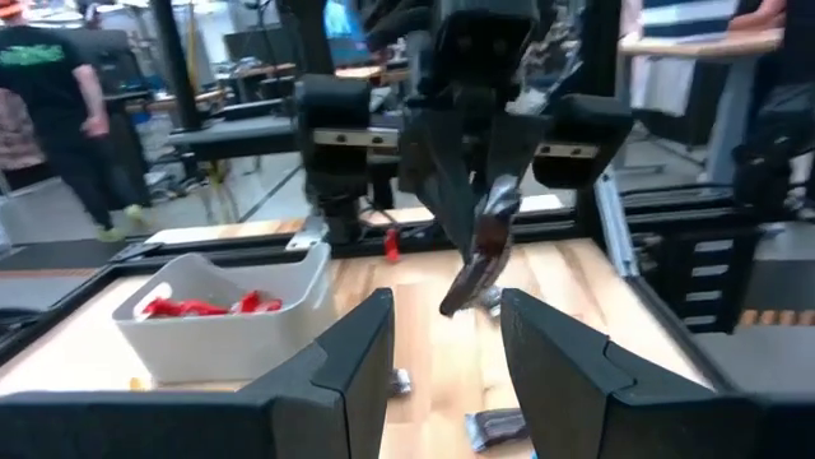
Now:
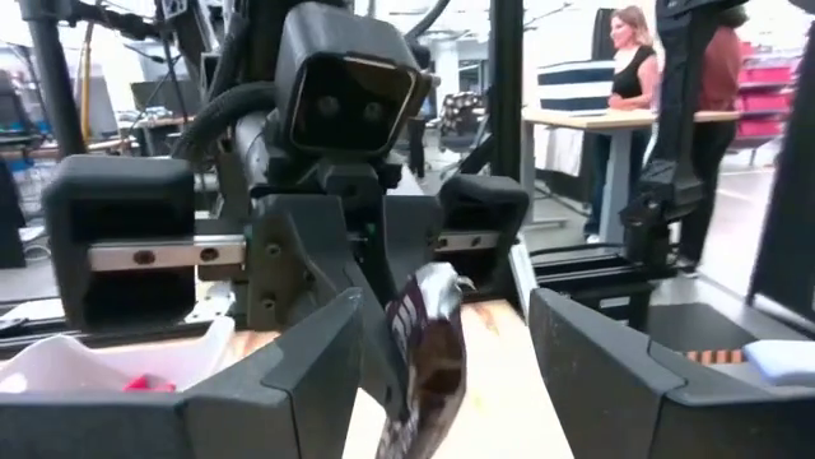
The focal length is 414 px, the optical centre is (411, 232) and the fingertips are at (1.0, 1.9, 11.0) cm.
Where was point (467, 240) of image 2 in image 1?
[568, 149]
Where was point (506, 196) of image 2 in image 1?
[608, 118]
